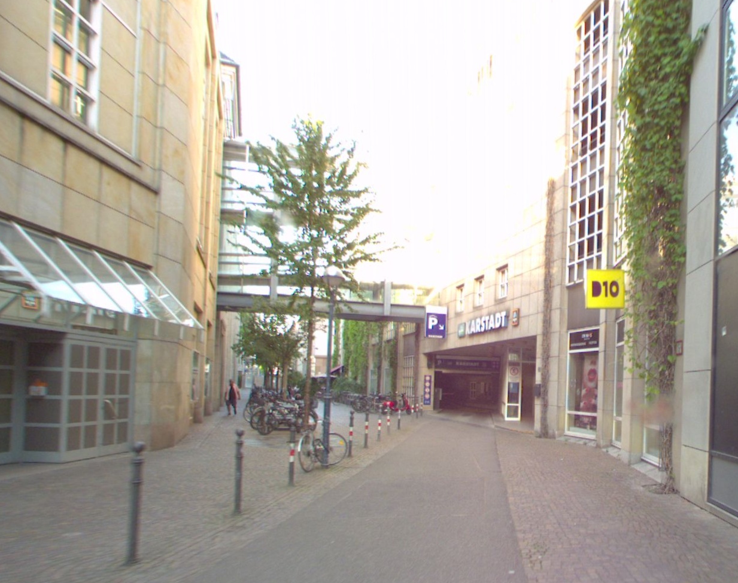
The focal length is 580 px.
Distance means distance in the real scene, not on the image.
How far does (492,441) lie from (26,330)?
34.1ft

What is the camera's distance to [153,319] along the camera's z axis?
11.8 m

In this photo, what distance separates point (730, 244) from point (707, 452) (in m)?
2.51

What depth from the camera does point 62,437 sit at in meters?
11.6

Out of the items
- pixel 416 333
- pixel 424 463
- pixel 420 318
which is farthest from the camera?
pixel 416 333

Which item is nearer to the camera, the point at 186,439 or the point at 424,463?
the point at 424,463

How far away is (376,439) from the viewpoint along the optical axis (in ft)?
57.8

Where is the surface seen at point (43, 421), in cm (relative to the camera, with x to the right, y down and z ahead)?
(-551, 236, 1174)

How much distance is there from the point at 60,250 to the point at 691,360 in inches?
413

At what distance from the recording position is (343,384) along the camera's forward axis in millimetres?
47642

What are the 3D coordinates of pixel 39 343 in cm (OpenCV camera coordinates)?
(-556, 102, 1197)

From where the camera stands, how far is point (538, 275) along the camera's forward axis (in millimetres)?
18656

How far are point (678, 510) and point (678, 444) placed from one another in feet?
5.18

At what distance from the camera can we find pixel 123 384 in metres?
13.4

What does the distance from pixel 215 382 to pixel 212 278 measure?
6.17 meters

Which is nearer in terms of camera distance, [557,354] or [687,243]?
[687,243]

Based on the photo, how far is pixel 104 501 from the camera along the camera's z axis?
8440 mm

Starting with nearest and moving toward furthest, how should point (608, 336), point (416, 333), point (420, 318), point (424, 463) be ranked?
point (424, 463)
point (608, 336)
point (420, 318)
point (416, 333)

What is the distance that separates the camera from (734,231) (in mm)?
6137

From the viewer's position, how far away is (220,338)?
106 feet

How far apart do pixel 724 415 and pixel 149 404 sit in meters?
11.5

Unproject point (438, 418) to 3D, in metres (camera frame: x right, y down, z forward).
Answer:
(3.28, 5.83, 26.86)

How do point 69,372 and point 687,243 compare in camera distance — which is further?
point 69,372
